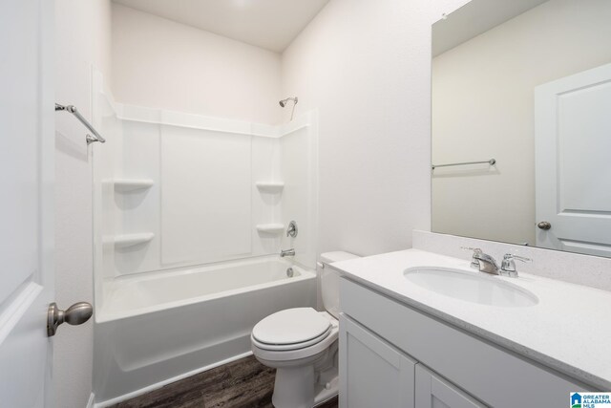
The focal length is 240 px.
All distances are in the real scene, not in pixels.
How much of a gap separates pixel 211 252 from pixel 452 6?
2.45 m

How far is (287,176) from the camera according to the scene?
8.36 feet

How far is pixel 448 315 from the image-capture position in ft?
2.13

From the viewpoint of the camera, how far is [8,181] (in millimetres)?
342

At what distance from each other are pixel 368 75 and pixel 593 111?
1.11 m

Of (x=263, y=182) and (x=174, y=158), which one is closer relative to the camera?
(x=174, y=158)

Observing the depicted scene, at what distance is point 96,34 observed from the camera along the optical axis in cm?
148

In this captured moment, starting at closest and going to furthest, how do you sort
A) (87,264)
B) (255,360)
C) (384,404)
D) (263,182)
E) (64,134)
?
(384,404) → (64,134) → (87,264) → (255,360) → (263,182)

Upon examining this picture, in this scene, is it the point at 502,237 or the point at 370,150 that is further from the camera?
the point at 370,150

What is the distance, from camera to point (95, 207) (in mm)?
1413

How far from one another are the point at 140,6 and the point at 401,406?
3104 millimetres

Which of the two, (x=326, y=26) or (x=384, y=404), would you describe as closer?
(x=384, y=404)

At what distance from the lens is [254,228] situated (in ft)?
8.43

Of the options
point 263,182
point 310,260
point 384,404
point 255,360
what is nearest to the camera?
point 384,404

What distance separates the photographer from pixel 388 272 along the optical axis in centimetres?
96

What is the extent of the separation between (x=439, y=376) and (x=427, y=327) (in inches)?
5.2

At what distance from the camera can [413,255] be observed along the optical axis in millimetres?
1204

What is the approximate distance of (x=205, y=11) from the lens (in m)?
2.08

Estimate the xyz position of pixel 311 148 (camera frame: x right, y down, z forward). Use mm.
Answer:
(55, -492, 2166)

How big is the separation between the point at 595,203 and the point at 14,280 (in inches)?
58.1

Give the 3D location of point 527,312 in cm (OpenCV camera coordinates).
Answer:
(59, 29, 65)

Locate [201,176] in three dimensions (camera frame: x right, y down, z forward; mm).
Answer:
(-979, -262, 2303)

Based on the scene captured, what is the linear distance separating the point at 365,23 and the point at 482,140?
3.67 feet
